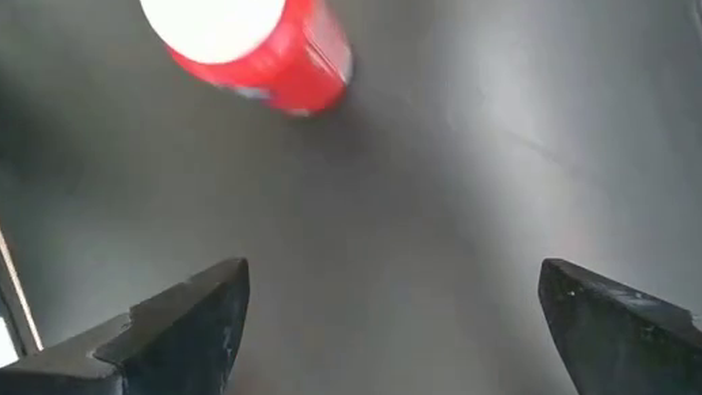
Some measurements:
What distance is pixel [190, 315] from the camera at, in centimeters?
Maybe 7.6 centimeters.

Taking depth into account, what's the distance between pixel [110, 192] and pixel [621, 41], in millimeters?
It comes to 345 millimeters.

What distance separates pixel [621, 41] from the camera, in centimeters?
Pixel [621, 41] sits about 25.5 centimeters away.

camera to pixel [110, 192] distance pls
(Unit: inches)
Its depth is about 12.4 inches.

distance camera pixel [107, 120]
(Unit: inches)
Looks like 12.2 inches.

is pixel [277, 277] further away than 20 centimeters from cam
Yes.

